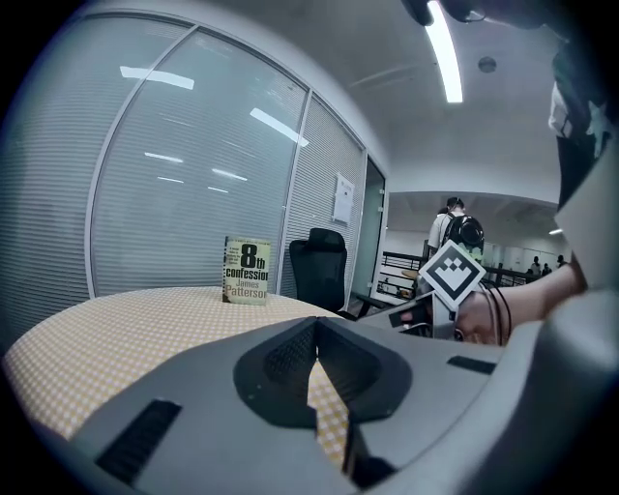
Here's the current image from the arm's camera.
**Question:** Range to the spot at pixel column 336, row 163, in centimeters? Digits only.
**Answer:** 130.2

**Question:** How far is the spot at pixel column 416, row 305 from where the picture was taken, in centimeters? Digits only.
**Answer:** 16.0

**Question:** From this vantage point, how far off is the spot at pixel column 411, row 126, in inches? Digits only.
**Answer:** 73.4

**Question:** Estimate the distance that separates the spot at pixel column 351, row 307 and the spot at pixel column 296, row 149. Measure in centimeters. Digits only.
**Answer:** 217.4

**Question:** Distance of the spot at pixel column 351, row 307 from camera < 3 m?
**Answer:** Yes

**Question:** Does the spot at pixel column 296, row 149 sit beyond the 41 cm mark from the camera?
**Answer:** Yes

